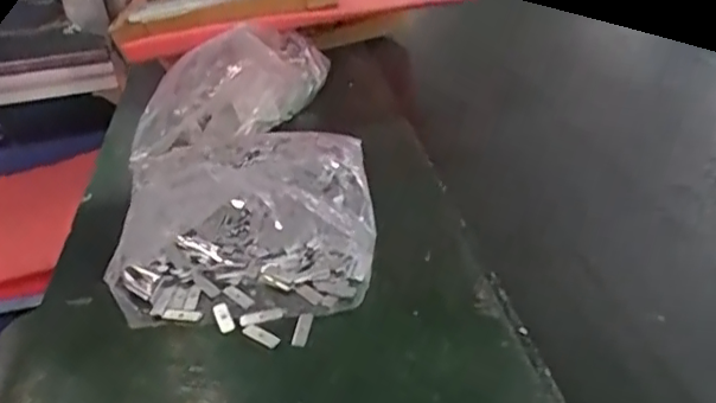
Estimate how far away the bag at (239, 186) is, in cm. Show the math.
Endpoints: (254, 25), (256, 341)
Actual size ≈ 24.1 cm
Apparent size = √((256 − 254)² + (341 − 25)²) = 316 px
Focal length ≈ 670 px
Depth = focal length × actual size ÷ apparent size = 670 × 24.1 ÷ 316 = 51.1 cm
